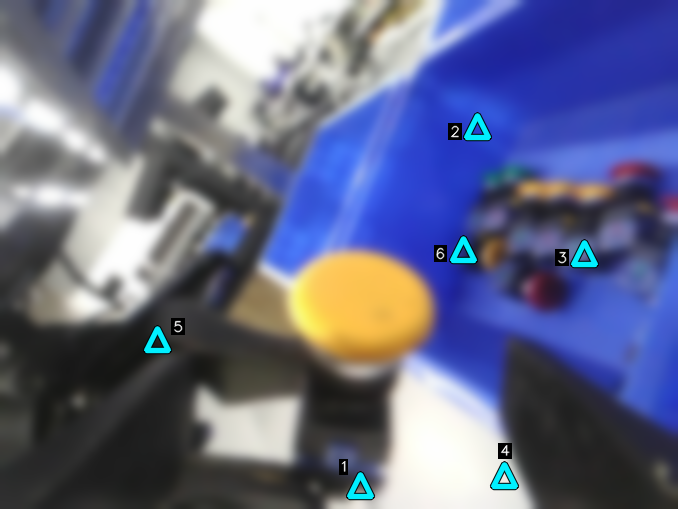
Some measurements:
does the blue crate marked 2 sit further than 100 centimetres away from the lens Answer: Nope
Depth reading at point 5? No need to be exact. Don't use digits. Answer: Nineteen centimetres
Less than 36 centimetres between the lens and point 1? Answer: Yep
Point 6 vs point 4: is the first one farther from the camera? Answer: Yep
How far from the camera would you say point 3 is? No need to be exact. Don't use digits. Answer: Forty-two centimetres
